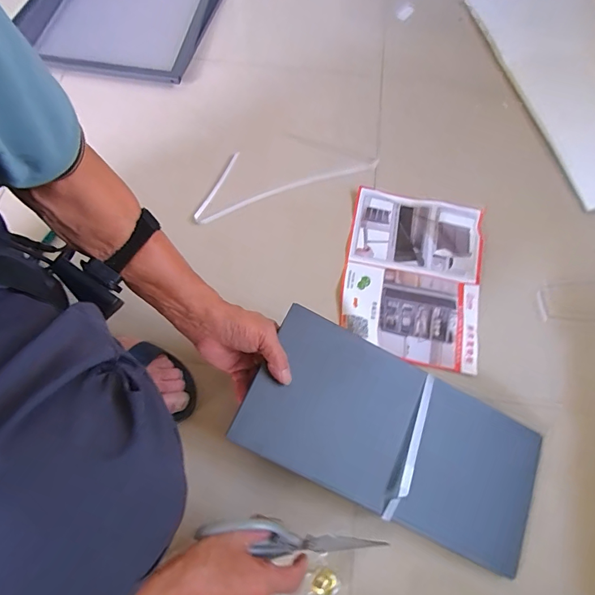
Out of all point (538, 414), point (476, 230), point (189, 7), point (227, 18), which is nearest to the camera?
point (538, 414)

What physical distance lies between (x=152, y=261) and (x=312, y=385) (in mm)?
226

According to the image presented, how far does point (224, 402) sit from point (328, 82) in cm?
61.3

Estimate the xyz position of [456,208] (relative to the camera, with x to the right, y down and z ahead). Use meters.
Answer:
(0.256, -0.144, 0.646)

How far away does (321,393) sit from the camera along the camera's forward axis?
1.551 feet

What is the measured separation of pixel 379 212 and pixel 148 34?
75.0 cm

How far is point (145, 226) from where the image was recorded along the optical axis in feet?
1.38

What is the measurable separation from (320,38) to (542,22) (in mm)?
603

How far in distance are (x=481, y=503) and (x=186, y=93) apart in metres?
0.81

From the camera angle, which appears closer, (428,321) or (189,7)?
(428,321)

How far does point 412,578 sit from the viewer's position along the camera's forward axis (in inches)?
17.46

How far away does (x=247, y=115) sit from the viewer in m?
0.74

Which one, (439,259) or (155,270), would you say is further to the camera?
(439,259)

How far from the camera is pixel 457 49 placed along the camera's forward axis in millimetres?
874

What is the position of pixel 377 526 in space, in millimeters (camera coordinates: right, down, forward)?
(96, 272, 473)

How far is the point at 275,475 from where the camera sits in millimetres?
502

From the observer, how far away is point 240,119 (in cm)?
74.2

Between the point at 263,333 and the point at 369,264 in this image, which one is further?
the point at 369,264

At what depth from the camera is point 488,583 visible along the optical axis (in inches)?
18.30

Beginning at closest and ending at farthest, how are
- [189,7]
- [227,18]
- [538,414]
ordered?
[538,414], [189,7], [227,18]

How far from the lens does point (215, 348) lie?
453mm

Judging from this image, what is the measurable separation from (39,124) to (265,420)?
337mm

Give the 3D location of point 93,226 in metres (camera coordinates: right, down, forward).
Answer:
(-0.196, -0.068, 0.391)
